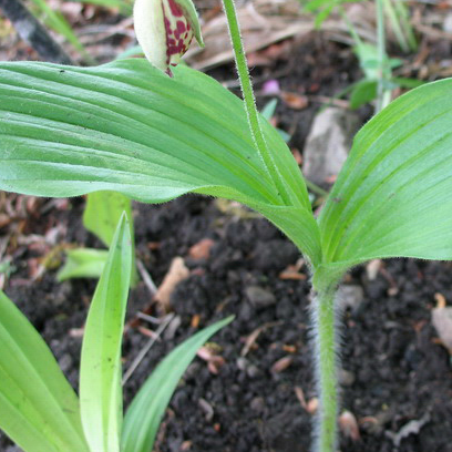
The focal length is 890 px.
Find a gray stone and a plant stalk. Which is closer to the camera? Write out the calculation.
Gray stone: at (328, 144), depth ≈ 37.3 cm
Plant stalk: at (240, 63), depth ≈ 21.3 cm
Compare the depths: 21.3 < 37.3
Closer to the camera: plant stalk
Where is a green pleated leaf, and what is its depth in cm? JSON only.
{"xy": [100, 133], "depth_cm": 21.9}
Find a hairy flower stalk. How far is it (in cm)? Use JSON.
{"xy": [326, 381], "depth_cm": 26.0}
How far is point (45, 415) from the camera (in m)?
0.248
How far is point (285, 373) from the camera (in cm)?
30.8
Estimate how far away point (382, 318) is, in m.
0.323
